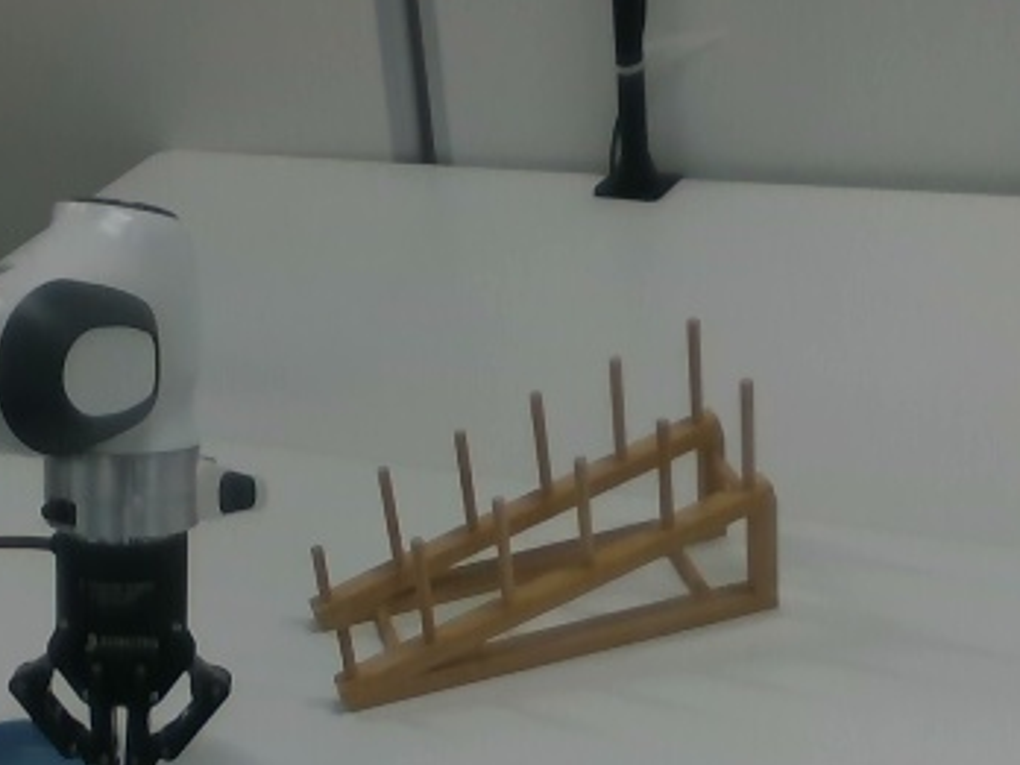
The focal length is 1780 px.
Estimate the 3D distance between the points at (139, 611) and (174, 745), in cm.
9.1
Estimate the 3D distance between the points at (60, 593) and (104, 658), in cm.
4.7
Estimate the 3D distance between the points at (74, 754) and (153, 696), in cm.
5.8
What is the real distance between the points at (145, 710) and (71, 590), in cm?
8.4
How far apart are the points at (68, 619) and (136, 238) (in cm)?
21.6
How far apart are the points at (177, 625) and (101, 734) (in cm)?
7.8
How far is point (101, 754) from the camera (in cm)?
102.9
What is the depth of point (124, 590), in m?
0.983
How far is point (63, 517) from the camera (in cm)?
97.4
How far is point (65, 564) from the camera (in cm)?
98.9
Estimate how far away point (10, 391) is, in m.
0.864
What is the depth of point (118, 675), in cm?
102.0
